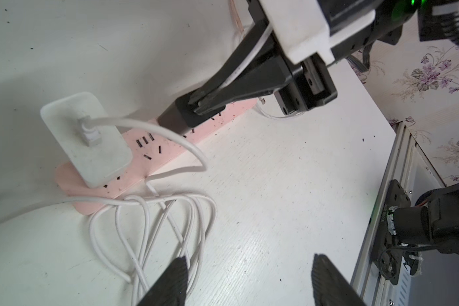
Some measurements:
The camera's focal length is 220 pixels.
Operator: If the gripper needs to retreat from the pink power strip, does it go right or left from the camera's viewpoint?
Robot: Right
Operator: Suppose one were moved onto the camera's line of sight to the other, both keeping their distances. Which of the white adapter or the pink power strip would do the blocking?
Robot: The white adapter
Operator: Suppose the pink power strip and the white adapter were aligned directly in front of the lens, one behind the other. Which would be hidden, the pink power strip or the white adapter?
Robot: The pink power strip
